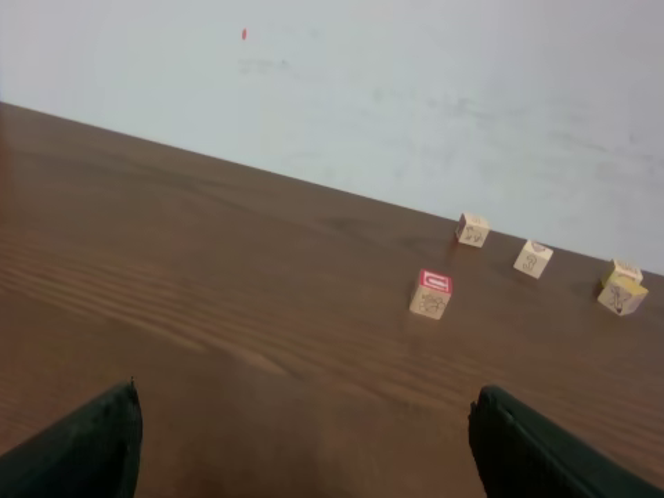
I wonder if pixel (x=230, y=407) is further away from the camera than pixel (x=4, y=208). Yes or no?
no
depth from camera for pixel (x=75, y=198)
455 mm
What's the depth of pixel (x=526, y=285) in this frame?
514 mm
